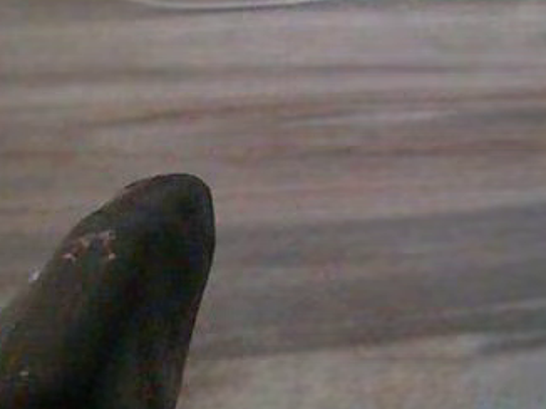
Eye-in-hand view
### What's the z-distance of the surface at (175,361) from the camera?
About 8.8 cm from the camera.

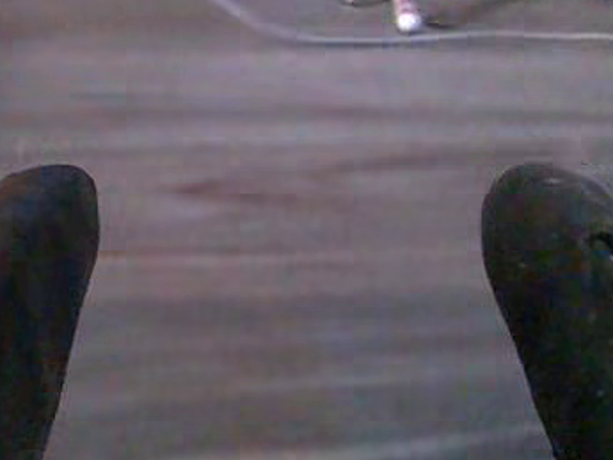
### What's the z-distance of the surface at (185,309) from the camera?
About 19.7 cm from the camera.

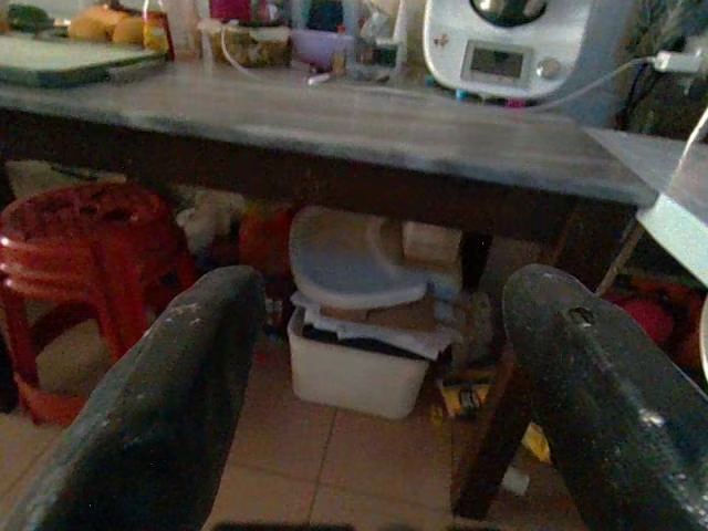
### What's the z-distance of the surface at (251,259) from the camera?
About 108.2 cm from the camera.

